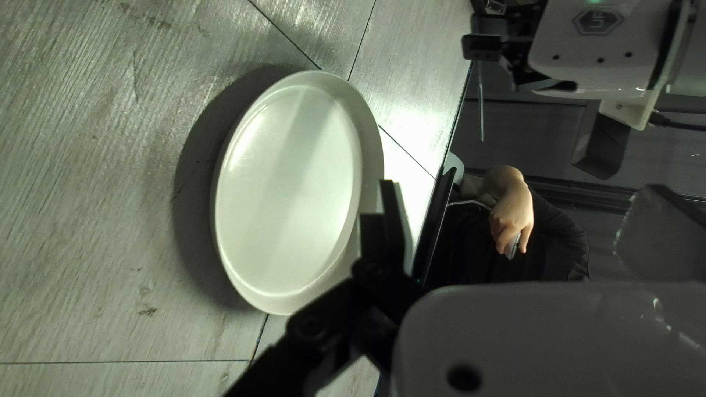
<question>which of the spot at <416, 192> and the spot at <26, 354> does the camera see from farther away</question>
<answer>The spot at <416, 192>.</answer>
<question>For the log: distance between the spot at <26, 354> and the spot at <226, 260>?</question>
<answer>0.147 m.</answer>
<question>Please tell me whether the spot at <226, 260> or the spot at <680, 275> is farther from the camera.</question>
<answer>The spot at <226, 260>.</answer>
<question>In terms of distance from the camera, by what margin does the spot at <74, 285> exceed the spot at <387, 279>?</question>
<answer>0.171 m.</answer>
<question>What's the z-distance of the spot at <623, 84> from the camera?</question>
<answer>0.342 m.</answer>
